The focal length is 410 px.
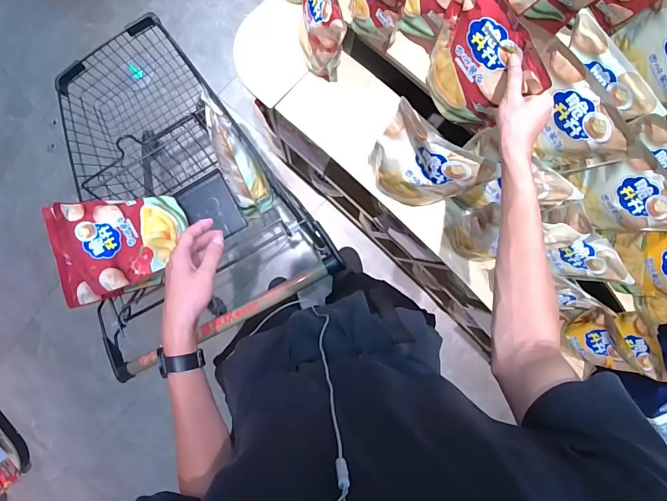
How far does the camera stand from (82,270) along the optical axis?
2.088 feet

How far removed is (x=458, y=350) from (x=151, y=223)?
1.287 m

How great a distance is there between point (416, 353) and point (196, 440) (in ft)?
0.952

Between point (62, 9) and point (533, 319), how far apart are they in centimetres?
235.6

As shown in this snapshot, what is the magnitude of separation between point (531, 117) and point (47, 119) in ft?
6.412

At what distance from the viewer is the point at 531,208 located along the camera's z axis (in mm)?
460

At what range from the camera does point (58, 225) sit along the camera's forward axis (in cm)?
63.6

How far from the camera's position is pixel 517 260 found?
1.491 ft

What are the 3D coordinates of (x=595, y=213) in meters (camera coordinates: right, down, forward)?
(0.495, -0.057, 0.646)

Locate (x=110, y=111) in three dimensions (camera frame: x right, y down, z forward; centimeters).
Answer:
(-66.5, -41.8, 105.0)

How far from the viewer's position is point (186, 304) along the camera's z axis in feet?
1.537

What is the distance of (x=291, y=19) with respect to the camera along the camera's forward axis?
80.9 centimetres

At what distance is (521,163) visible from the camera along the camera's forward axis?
47.2 cm

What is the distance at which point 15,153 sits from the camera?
1519 mm

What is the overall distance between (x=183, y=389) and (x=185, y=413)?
3.1cm

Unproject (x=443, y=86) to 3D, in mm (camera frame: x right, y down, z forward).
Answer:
(197, -274, 647)

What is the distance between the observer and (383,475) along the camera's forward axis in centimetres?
23.8
